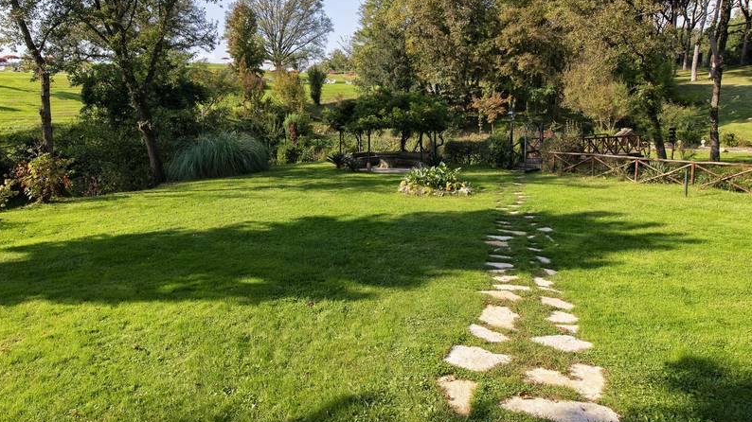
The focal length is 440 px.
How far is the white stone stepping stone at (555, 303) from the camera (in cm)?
405.5
